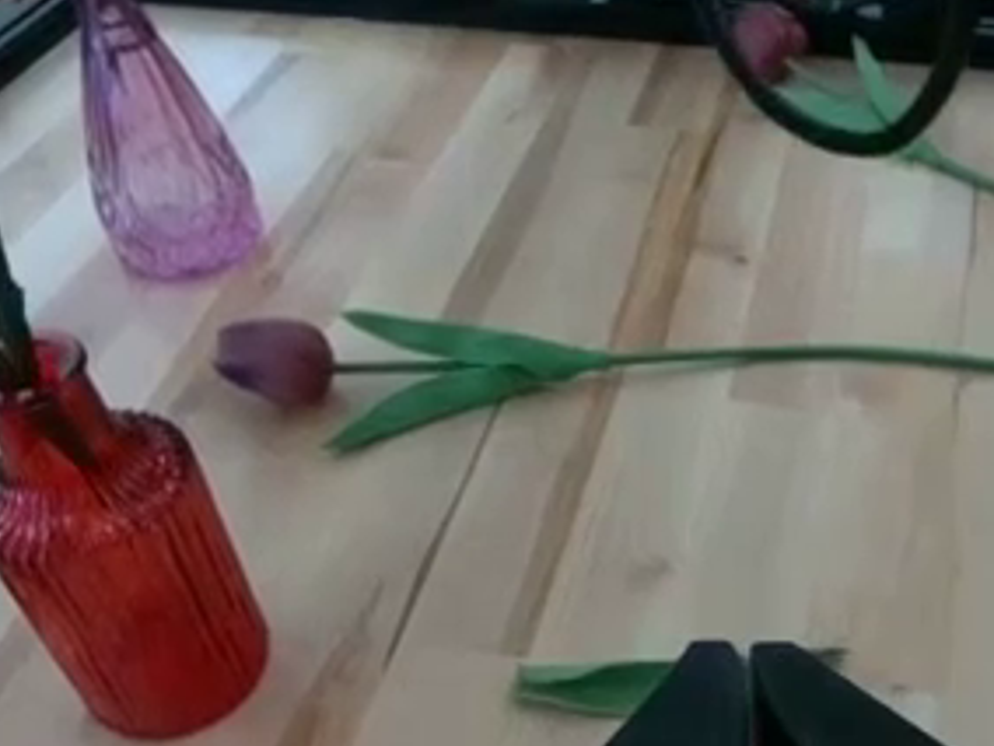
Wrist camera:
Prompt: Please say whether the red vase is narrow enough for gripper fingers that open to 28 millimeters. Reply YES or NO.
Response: NO

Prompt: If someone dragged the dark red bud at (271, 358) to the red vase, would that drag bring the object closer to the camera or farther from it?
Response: Closer

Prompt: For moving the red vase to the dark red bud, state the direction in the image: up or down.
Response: Up

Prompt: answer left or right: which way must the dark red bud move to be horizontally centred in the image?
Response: Right

